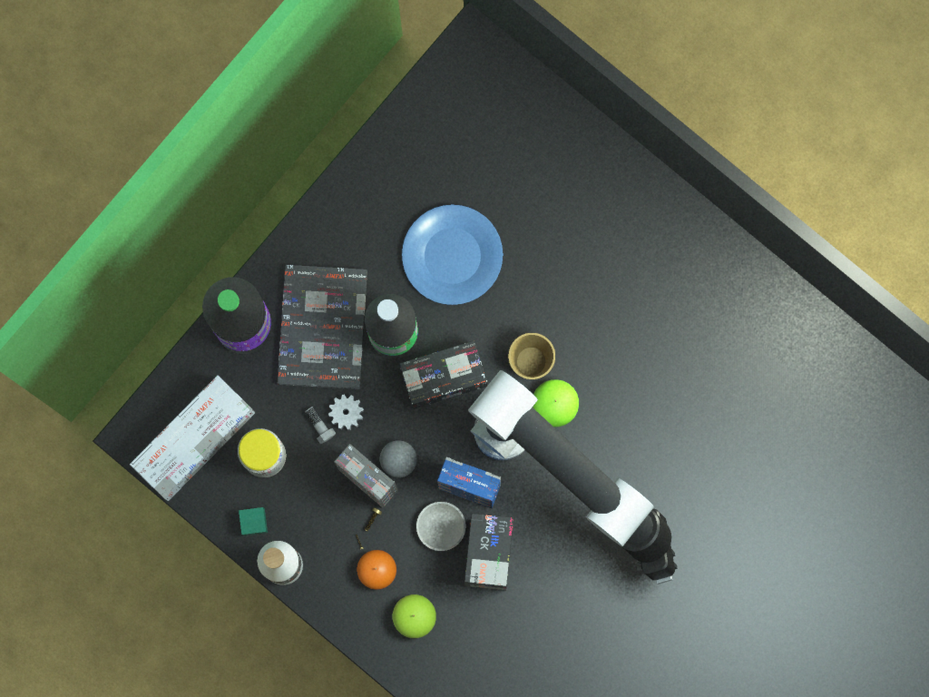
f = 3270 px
the block at pixel (253, 521) distance from viewpoint	5.0 m
the gear at pixel (348, 417) depth estimate	5.0 m
the box at pixel (469, 482) distance from the block at pixel (253, 521)	0.4 m
lens-to-box at pixel (469, 482) distance	4.8 m
the bowl at pixel (441, 525) to the gear at pixel (348, 417) dist	0.2 m
measured distance pixel (208, 548) to pixel (523, 357)	1.1 m
